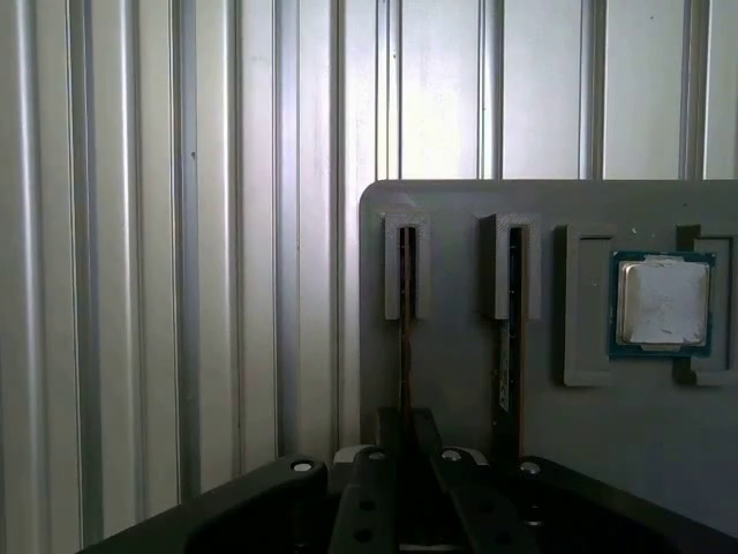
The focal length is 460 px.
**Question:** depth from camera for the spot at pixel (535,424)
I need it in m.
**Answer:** That's 0.172 m.

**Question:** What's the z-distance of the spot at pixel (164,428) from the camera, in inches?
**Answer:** Its depth is about 7.1 in.

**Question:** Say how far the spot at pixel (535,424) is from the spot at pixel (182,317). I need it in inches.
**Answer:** Around 5.6 in, point to point.

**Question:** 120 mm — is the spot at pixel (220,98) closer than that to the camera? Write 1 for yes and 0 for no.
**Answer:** 0

